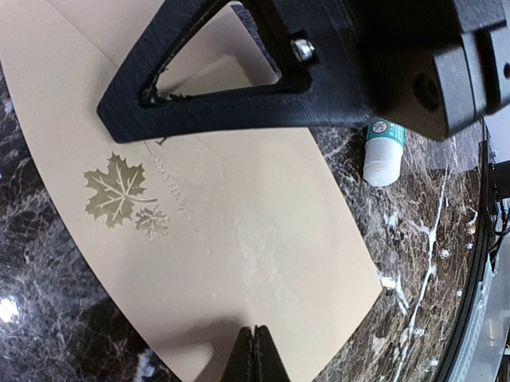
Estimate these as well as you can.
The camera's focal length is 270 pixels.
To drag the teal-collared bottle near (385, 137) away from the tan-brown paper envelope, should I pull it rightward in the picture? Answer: Yes
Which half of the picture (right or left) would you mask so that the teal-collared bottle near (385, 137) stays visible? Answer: Left
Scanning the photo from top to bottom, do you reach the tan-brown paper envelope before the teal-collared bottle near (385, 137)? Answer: No
